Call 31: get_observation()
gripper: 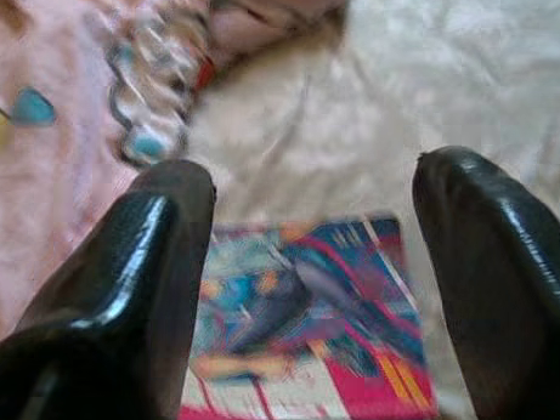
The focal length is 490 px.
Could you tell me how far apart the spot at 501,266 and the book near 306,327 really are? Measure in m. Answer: ~0.266 metres
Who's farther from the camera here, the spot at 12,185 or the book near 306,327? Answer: The spot at 12,185 is the farther one.
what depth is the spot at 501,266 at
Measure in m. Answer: It's about 0.064 metres away.
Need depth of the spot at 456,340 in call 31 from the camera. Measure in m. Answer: 0.083 metres from the camera.
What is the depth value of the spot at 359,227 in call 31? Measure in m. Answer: Roughly 0.364 metres.
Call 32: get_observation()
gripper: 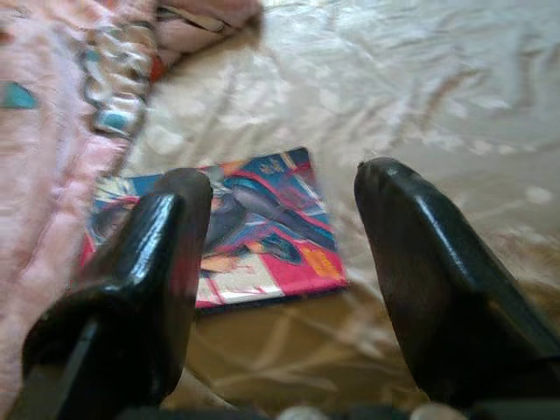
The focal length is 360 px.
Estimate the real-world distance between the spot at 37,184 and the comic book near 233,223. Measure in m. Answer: Around 0.193 metres.
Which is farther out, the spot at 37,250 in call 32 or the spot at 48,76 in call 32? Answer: The spot at 48,76 in call 32.
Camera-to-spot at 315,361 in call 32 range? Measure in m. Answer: About 0.271 metres from the camera.
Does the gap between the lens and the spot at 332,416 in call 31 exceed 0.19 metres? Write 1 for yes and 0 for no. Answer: 1
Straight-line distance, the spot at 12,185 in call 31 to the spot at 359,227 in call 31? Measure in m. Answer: Roughly 0.273 metres in a straight line.
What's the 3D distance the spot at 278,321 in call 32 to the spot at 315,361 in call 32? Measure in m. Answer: Straight line: 0.042 metres.
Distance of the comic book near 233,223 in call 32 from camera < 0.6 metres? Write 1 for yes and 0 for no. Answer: 1
